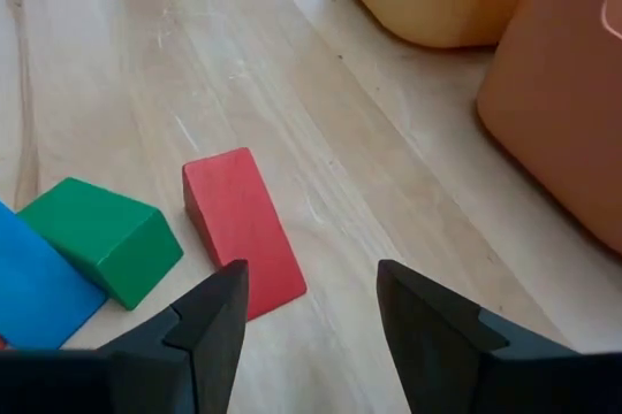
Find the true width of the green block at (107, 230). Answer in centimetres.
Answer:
2.9 centimetres
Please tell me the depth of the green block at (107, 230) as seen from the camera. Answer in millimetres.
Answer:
130 millimetres
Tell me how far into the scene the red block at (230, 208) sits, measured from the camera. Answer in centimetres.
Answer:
14.7 centimetres
